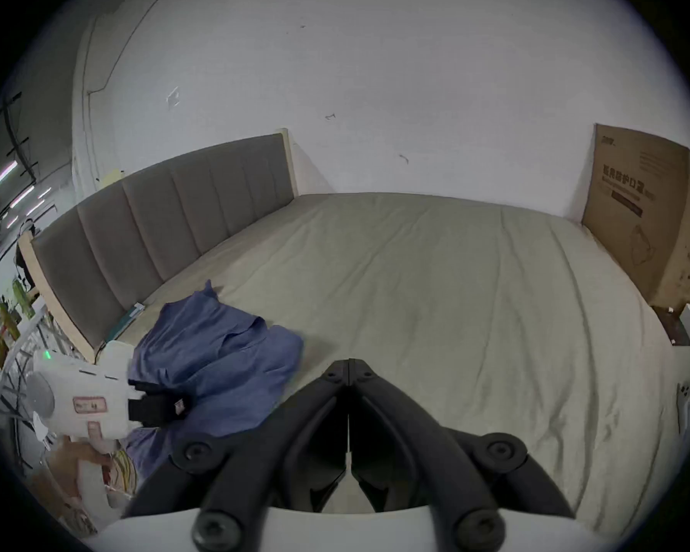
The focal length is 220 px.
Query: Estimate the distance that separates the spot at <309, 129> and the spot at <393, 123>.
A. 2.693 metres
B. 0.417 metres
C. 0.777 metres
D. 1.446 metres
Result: B
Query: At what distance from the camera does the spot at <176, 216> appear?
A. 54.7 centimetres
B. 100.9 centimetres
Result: A
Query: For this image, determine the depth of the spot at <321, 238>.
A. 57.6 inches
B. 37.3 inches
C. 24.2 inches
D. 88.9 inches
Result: C
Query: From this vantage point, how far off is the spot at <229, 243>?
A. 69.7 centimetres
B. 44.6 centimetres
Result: A
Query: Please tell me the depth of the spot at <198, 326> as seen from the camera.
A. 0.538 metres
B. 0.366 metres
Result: B
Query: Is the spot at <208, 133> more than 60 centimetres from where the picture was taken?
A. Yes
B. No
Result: A
